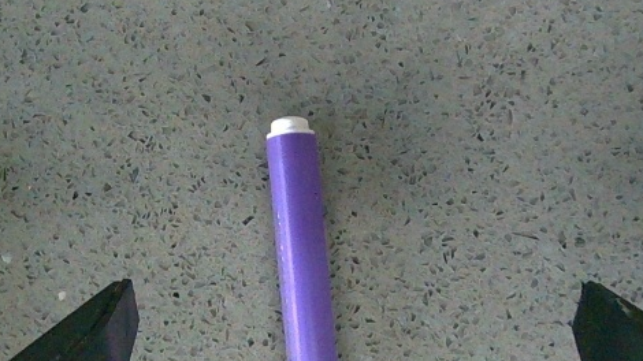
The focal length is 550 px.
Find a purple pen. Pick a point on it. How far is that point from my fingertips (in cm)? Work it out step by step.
Where the fingertips would meet: pixel (350, 303), depth ≈ 10.2 cm
Purple pen: pixel (305, 296), depth ≈ 16.1 cm
Forward = object depth - fingertip depth = 16.1 - 10.2 = 5.9 cm
Right of the fingertips ≈ -0.8 cm
Down from the fingertips ≈ 1.0 cm
Distance = √(forward² + right² + down²) = √(5.9² + (-0.8)² + 1.0²) = 6.0 cm
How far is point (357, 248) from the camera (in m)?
0.170
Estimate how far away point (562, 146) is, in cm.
17.0
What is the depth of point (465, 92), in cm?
17.2
